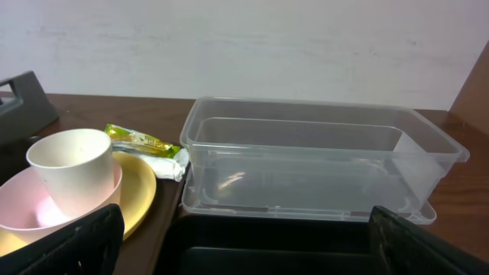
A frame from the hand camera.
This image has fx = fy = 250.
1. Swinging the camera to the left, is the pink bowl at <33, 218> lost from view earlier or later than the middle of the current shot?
Later.
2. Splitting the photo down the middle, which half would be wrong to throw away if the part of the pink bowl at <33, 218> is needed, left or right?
Left.
